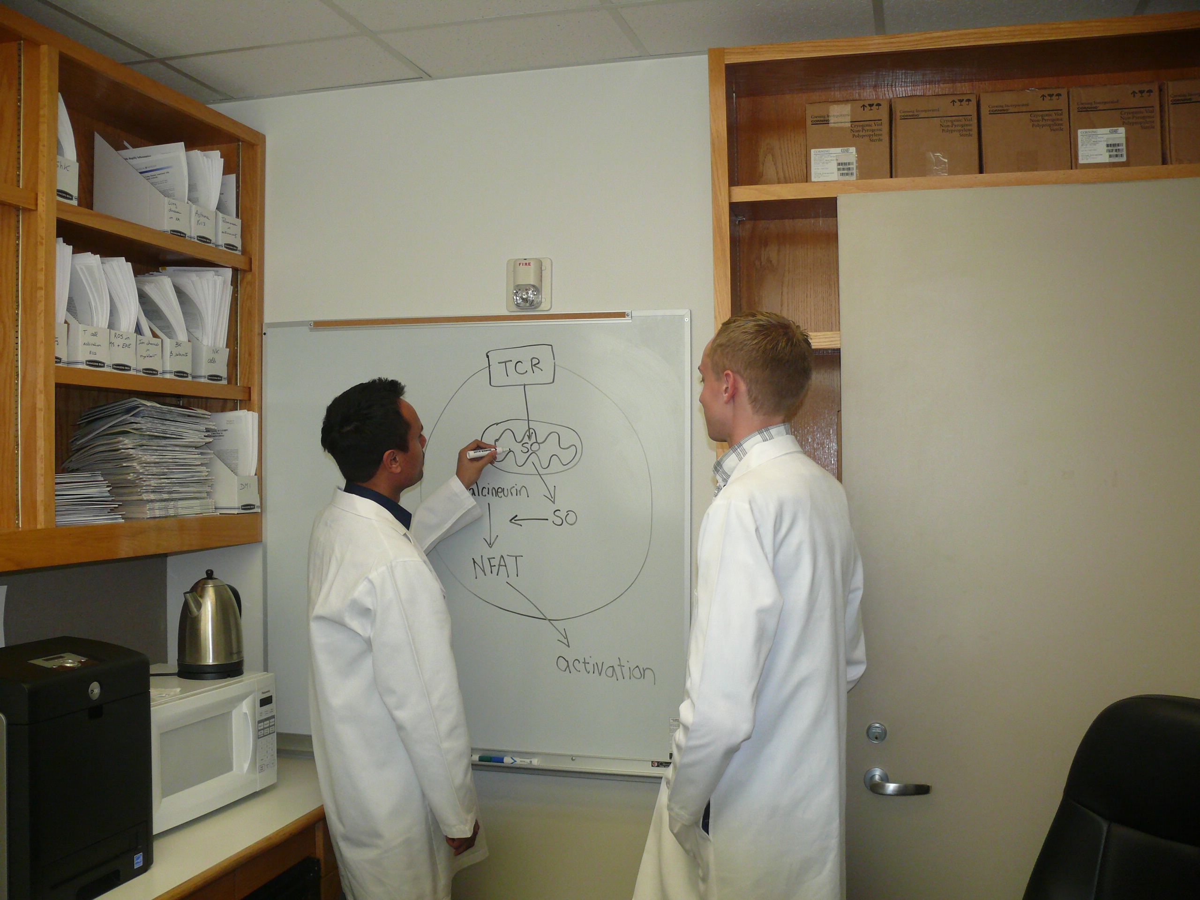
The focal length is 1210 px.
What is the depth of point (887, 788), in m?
2.387
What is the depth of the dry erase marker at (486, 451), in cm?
315.0
